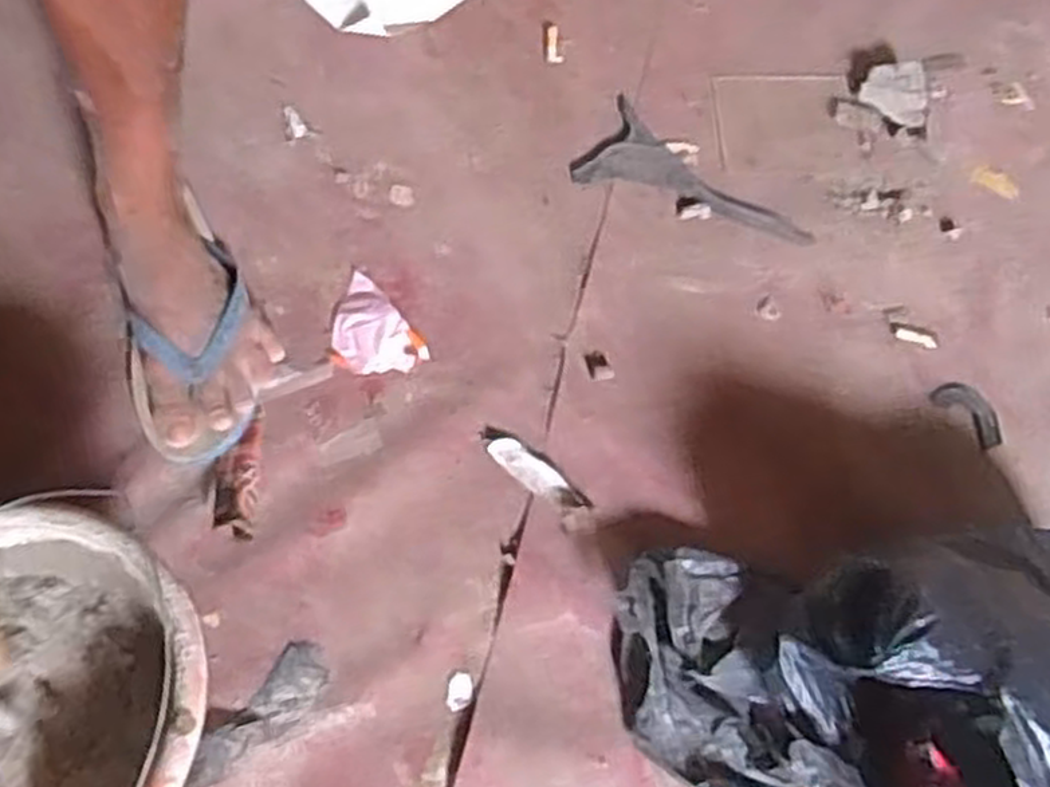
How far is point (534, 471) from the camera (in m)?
0.833
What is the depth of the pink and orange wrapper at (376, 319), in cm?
87.7
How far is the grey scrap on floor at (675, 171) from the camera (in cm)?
92.7
